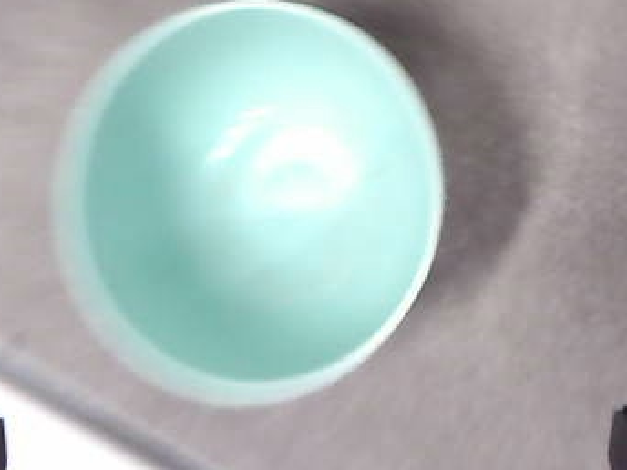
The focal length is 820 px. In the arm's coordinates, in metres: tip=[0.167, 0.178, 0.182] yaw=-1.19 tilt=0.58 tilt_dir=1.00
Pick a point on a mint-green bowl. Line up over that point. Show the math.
Mint-green bowl: pixel (250, 177)
Where the gripper would land: (478, 370)
Error right in the picture ≈ -0.082 m
Error up in the picture ≈ 0.069 m
Picture right, in the arm's axes = (cos(yaw), sin(yaw)) = (cos(-1.19), sin(-1.19)) = (0.372, -0.928)
Picture up, in the arm's axes = (-sin(yaw), cos(yaw)) = (0.928, 0.372)
Move = error right × picture right + error up × picture up = -0.082 × (0.372, -0.928) + 0.069 × (0.928, 0.372) = (0.034, 0.102) m
Goal = tip + move = (0.167, 0.178) + (0.034, 0.102) = (0.201, 0.280) m
Length of the move = √(0.034² + 0.102²) = 0.108 m
Lined up already (within 0.02 m)? 0.108 ≥ 0.02, so no
